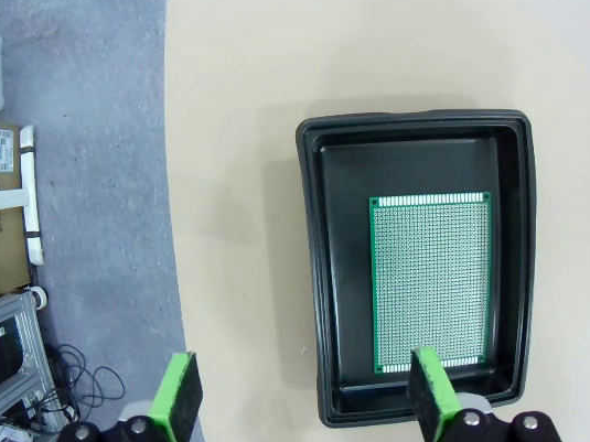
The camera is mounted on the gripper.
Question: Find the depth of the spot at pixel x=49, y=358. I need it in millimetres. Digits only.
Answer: 1273

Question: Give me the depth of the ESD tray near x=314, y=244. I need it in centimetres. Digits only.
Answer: 22.0

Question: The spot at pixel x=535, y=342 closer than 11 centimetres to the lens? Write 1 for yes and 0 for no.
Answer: 0

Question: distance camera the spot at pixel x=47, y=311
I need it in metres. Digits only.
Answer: 1.247

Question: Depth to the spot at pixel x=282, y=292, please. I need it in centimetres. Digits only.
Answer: 25.4

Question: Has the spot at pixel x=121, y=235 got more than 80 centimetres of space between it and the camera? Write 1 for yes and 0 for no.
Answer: 1

